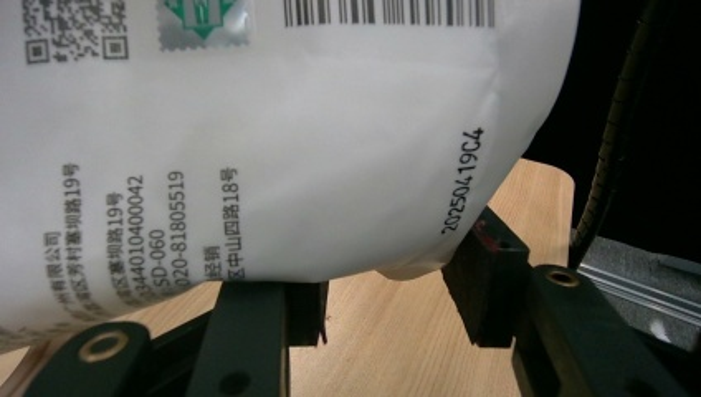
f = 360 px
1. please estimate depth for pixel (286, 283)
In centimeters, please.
Looks like 6.9 centimeters.
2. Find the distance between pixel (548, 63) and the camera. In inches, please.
I'd say 2.4 inches.
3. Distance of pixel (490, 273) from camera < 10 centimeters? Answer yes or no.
yes
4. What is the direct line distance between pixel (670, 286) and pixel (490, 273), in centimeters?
roughly 134.6 centimeters
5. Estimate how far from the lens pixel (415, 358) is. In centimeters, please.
I'd say 18.5 centimeters.
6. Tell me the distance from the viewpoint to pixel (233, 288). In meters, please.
Somewhere near 0.066 meters.
